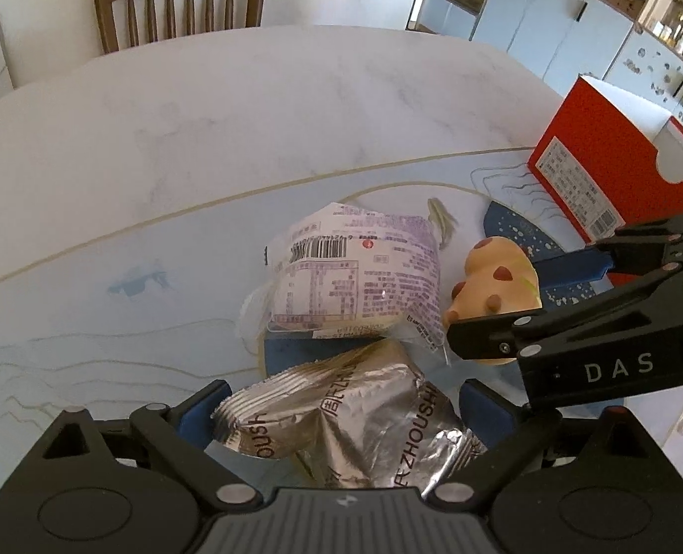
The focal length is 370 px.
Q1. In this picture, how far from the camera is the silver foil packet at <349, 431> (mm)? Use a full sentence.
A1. The camera is separated from the silver foil packet at <349, 431> by 109 mm.

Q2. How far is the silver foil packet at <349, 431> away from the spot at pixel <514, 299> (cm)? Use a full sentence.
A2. From the silver foil packet at <349, 431> to the spot at pixel <514, 299> it is 9.8 cm.

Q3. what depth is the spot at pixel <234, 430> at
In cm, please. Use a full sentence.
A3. Looking through the camera, the spot at pixel <234, 430> is about 11.2 cm away.

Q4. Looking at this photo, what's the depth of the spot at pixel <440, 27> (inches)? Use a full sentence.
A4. Along the camera's viewing axis, the spot at pixel <440, 27> is 91.8 in out.

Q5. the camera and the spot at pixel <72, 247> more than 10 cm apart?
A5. Yes

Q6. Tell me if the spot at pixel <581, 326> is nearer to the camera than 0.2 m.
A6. Yes

